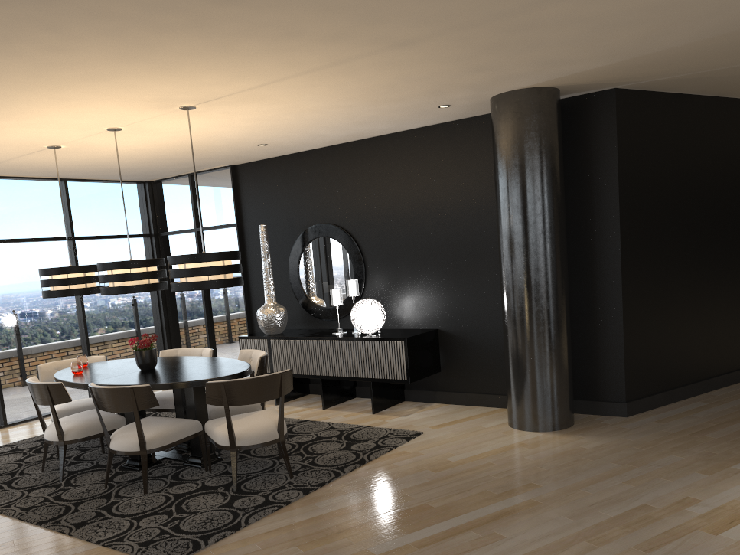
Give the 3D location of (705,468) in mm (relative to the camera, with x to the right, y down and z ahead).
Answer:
(2210, 1252, 4371)

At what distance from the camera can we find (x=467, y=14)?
11.7 feet

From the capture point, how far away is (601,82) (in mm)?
5418

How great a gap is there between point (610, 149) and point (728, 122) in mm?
1665

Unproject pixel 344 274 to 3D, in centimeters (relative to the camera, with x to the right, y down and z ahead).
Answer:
(-27, -3, 735)

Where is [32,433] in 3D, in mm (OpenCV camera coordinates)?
(-3523, 1625, 6893)

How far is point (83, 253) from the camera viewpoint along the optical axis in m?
8.24

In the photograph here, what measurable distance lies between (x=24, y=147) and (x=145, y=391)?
2763mm

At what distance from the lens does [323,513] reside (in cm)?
410

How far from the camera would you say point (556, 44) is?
4244mm

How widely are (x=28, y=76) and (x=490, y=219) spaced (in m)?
3.94

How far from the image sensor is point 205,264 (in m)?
4.90

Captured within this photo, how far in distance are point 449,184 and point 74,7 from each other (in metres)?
4.10

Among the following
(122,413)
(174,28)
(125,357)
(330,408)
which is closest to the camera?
(174,28)

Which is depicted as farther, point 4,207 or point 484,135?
point 4,207

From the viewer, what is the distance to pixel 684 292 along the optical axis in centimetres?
619

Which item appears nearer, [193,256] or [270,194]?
[193,256]

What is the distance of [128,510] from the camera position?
435 cm

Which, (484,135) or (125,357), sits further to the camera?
(125,357)

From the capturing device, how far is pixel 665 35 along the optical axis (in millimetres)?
4271

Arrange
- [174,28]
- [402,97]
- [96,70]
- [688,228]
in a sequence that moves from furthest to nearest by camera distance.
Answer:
[688,228]
[402,97]
[96,70]
[174,28]

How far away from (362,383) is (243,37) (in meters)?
4.48

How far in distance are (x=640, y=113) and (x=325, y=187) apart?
320 cm
